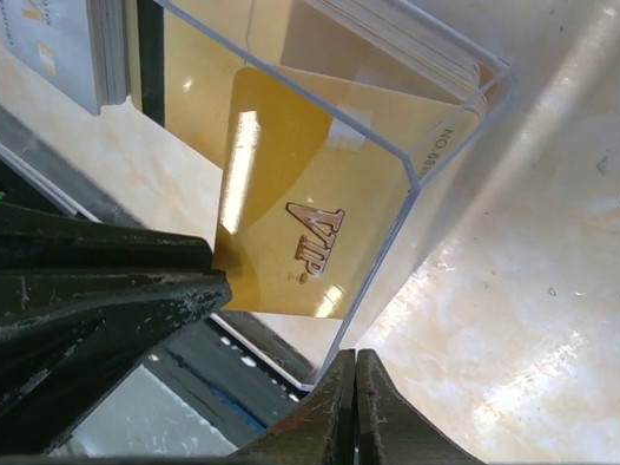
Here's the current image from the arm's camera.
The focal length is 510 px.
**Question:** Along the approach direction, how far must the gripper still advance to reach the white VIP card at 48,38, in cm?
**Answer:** ~10.7 cm

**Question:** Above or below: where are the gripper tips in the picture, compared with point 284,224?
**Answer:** below

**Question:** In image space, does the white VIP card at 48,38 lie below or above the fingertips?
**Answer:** above

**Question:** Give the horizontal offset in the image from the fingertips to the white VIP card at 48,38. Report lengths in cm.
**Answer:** 11.3 cm to the left

